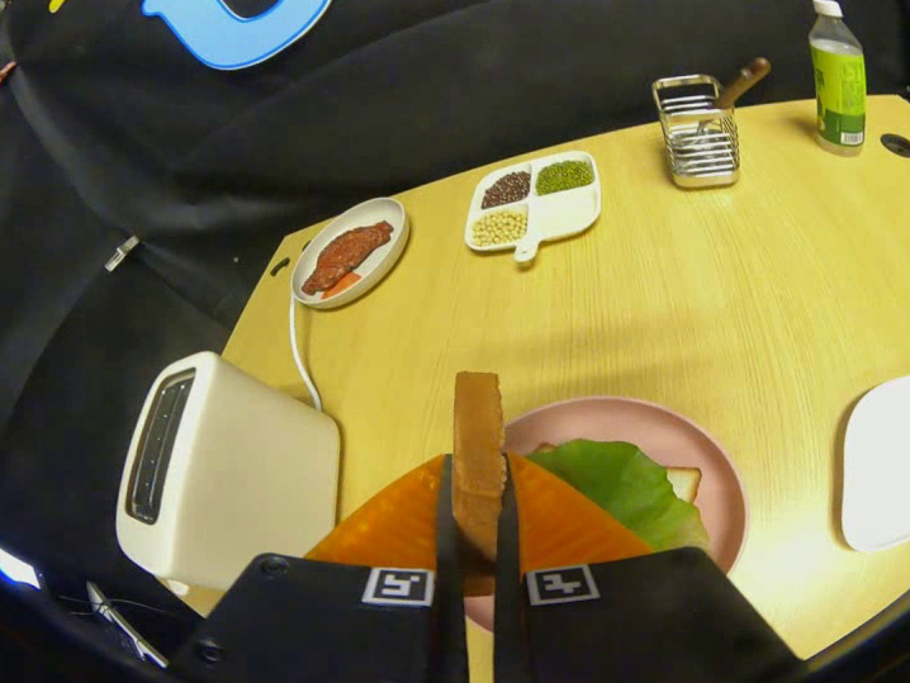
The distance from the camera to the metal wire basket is 34 centimeters.
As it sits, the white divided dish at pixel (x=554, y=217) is 2 centimeters tall.
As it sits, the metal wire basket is 11 centimeters tall.
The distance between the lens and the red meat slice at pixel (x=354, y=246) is 55 centimeters.
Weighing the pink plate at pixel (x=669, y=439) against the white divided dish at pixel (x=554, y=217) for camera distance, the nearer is the pink plate.
